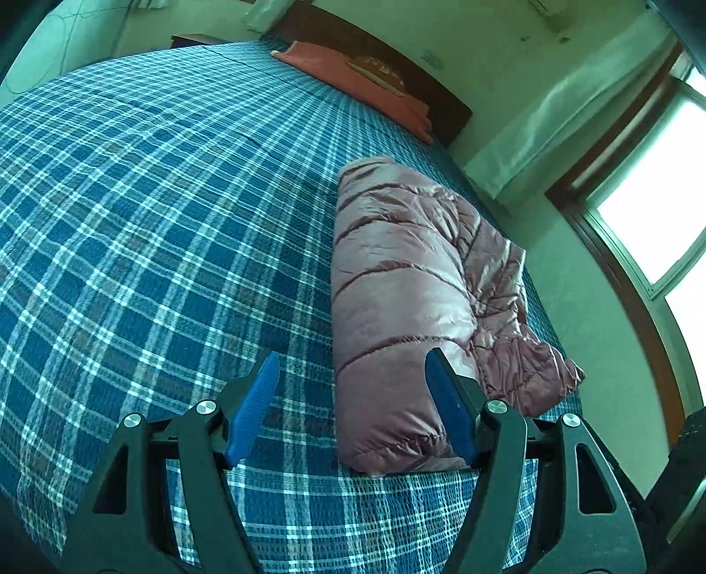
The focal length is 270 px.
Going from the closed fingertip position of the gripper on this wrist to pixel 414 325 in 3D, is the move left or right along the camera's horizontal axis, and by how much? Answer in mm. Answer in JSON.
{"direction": "right", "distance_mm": 41}

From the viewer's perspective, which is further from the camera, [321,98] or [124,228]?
[321,98]

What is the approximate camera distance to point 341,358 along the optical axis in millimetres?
190

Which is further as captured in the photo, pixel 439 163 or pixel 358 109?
pixel 439 163

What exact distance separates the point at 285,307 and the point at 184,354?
0.10 metres

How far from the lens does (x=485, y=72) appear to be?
134.7cm

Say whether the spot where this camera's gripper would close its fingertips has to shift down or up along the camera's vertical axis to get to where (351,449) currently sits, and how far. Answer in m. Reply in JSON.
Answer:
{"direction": "down", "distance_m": 0.071}

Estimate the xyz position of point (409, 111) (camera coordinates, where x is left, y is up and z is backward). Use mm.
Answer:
(-311, 985, -1281)

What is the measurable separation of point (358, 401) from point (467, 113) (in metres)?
2.11

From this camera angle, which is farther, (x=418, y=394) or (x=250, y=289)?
(x=250, y=289)

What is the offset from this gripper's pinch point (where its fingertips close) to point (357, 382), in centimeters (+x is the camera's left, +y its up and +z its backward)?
(-0.3, -2.6, -4.0)

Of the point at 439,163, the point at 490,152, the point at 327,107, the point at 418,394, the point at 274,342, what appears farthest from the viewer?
the point at 439,163

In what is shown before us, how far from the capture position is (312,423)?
0.18 m

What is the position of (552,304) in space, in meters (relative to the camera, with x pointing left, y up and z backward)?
(-0.717, -0.059, -0.802)

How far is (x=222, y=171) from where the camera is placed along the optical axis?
27.7cm

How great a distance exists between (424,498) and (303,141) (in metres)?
0.55

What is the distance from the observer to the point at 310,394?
0.19m

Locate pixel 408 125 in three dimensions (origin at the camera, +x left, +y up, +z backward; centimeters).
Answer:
(-29.6, 87.4, -127.6)

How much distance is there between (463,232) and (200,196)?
0.963ft

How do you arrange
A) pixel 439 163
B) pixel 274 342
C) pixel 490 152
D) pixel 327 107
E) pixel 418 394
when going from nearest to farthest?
pixel 418 394 < pixel 274 342 < pixel 327 107 < pixel 490 152 < pixel 439 163

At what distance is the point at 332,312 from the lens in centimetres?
22.1

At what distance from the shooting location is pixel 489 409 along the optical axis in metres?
0.07

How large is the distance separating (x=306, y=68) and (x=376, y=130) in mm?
636

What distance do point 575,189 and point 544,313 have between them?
0.56m

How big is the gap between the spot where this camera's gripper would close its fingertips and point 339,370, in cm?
6.1

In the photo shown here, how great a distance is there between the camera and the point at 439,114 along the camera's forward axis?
1.56 meters

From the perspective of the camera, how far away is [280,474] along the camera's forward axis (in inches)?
5.62
